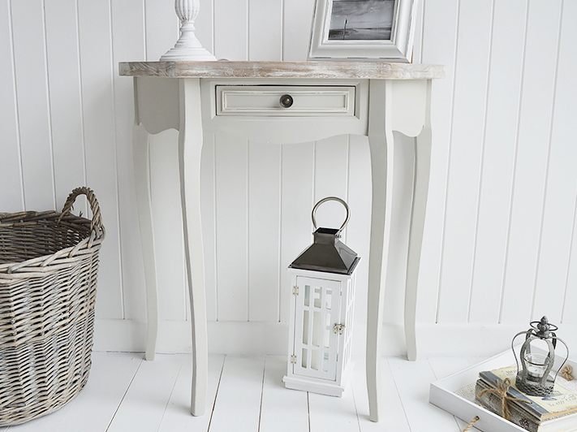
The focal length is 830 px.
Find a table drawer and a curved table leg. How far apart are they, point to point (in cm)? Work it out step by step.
Table drawer: pixel (284, 100), depth ~ 173.5 cm
Curved table leg: pixel (379, 234), depth ~ 177.8 cm
Offset across the image ~ 34.5 cm
Depth offset = 177.8 - 173.5 = 4.3 cm
Distance = sqrt(offset across the image**2 + depth offset**2) = sqrt(34.5**2 + 4.3**2) = 34.8 cm
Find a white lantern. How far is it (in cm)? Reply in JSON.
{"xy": [321, 312], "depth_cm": 194.5}
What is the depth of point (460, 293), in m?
2.18
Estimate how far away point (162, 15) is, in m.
2.02
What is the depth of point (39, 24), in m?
2.03
